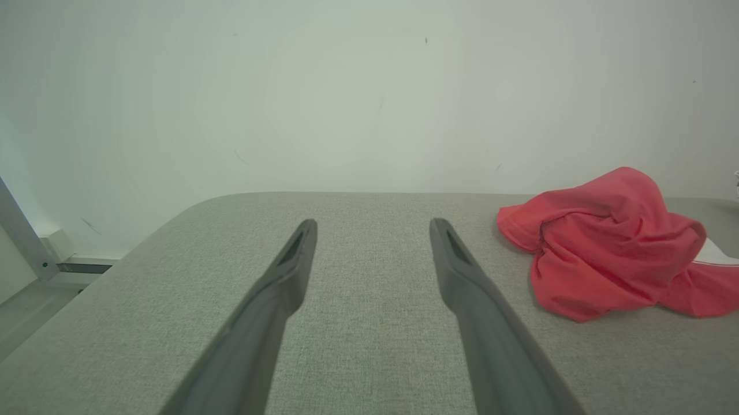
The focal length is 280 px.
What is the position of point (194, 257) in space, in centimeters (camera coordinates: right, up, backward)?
(-20.5, -4.5, -32.5)

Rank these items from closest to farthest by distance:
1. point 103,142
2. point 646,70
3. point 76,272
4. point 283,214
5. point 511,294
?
point 511,294, point 283,214, point 646,70, point 103,142, point 76,272

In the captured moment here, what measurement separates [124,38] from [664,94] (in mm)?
1115

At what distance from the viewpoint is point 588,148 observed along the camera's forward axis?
23.78 inches

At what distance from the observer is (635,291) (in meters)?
0.226

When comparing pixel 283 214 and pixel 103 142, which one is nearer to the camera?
pixel 283 214

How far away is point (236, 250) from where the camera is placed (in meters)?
0.334

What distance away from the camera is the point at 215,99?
58.0 cm

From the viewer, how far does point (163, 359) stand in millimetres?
212

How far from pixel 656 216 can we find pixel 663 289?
6.2 cm

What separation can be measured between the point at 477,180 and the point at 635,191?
0.394 meters

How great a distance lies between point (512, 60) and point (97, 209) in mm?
1044

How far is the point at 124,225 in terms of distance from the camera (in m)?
0.722

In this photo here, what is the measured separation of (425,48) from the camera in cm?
52.9

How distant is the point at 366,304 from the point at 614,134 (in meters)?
0.683

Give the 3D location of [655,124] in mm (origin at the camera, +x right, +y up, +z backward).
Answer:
(621, 208, -576)

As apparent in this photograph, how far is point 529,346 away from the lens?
0.061m

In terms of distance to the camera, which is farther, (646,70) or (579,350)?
(646,70)

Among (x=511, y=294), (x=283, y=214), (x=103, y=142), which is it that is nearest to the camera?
(x=511, y=294)

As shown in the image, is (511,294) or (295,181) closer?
(511,294)

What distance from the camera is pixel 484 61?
1.756 ft

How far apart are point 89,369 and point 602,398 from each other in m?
0.381

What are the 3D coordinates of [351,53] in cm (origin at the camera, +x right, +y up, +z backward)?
(-3.5, 32.3, -53.7)
